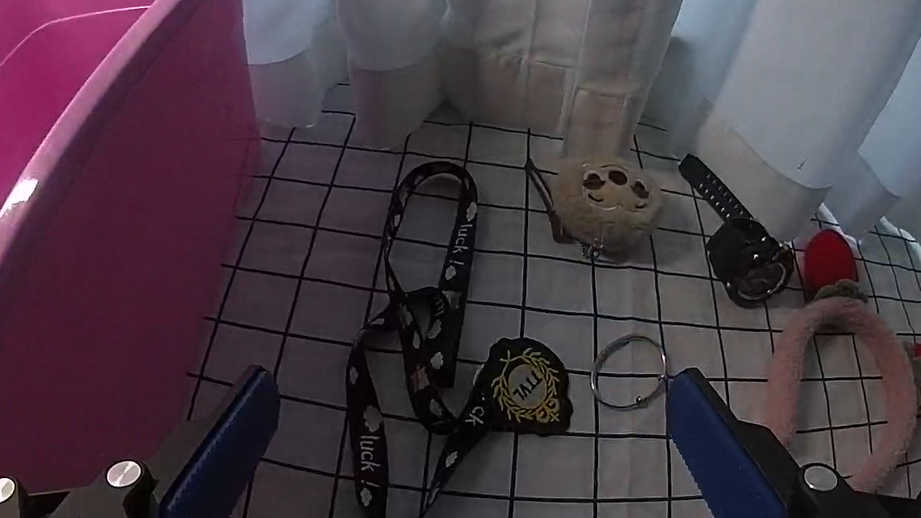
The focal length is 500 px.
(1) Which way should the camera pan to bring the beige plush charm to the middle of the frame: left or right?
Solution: Right
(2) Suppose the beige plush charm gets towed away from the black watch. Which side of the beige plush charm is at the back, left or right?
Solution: Right
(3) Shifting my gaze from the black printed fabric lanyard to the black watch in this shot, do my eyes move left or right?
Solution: Right
